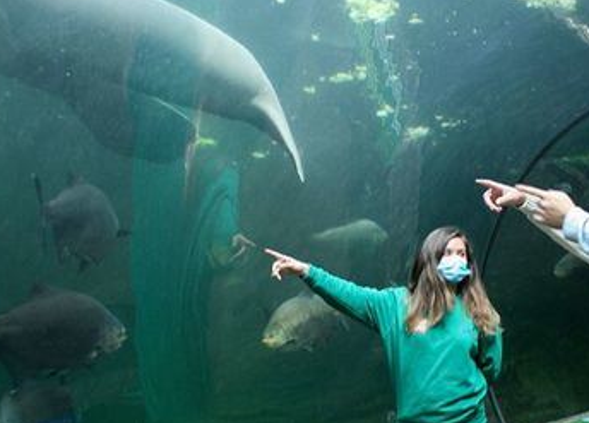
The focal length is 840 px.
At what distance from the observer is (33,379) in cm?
524

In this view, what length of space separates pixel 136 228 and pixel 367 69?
322 cm

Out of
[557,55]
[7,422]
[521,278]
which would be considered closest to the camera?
[7,422]

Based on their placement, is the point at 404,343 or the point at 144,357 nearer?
the point at 404,343

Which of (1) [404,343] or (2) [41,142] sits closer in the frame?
(1) [404,343]

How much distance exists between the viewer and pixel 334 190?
8.98 meters

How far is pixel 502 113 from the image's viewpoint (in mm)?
9666

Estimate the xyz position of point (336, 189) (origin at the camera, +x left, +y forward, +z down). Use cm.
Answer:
(-45, 898, -24)

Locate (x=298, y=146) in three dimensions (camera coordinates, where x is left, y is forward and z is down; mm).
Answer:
(-42, 8516, -658)

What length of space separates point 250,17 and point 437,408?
17.5 ft

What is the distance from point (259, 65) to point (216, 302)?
2.25 meters

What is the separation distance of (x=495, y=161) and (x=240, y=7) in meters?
4.03

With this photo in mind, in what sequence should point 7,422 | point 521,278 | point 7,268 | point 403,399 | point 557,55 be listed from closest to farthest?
point 403,399, point 7,422, point 7,268, point 557,55, point 521,278

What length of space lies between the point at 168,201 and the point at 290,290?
1.79m

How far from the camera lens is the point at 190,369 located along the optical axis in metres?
7.60

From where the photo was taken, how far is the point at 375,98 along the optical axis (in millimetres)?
9152

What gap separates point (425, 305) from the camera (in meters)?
3.32

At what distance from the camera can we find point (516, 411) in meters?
11.5

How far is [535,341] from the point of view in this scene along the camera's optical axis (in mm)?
12155

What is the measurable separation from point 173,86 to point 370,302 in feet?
13.1

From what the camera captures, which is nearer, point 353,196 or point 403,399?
point 403,399

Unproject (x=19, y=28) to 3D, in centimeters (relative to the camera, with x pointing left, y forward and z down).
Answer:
(199, 605, -132)

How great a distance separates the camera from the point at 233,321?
7.95m
